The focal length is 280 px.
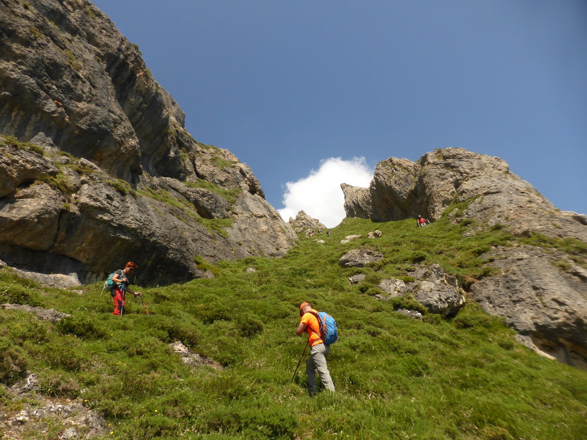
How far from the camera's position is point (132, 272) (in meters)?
19.4

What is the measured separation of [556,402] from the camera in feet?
30.2

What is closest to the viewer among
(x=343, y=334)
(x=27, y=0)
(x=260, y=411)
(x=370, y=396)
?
(x=260, y=411)

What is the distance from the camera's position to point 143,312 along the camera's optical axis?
1321 cm

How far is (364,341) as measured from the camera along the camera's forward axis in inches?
505

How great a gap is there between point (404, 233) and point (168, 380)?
31818 millimetres

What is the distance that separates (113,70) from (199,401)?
39860 millimetres

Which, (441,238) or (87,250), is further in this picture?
(441,238)

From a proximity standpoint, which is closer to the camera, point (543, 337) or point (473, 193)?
point (543, 337)

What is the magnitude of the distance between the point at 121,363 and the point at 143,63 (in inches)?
1689

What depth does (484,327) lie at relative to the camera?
53.0 feet

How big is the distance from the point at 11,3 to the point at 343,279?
3506 cm

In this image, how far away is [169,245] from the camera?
21.9 m

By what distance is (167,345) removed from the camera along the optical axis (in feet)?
34.7

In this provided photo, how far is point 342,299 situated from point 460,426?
37.9ft

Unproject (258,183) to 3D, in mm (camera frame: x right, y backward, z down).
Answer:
(-6955, -55938, -7246)

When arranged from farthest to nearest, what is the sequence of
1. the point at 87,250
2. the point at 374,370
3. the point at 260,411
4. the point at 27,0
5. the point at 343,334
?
the point at 27,0, the point at 87,250, the point at 343,334, the point at 374,370, the point at 260,411

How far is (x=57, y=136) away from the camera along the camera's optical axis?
23078 millimetres

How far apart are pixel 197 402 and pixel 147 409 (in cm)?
119

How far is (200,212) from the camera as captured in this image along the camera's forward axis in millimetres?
36938

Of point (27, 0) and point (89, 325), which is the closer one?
point (89, 325)

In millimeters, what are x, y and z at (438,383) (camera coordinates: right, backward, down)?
(5076, -9883, 5732)

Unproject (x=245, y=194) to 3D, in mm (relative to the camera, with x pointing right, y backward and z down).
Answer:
(-7763, -45344, -4162)
